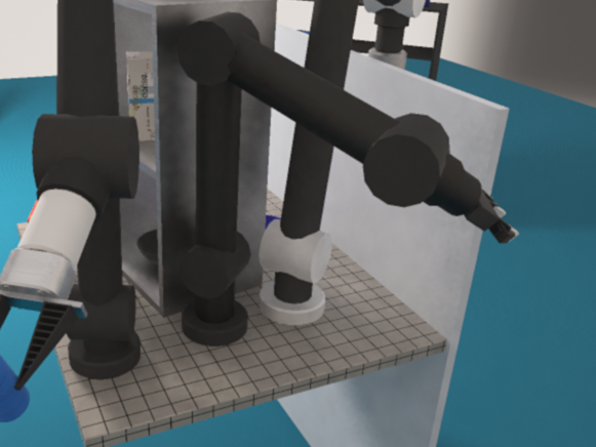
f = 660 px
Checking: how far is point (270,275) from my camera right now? About 1.45 meters
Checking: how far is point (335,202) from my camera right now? About 1.57 meters
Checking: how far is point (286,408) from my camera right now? About 2.01 meters
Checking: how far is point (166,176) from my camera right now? About 1.15 meters
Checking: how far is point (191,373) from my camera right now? About 1.13 meters
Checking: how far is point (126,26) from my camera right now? About 1.34 meters
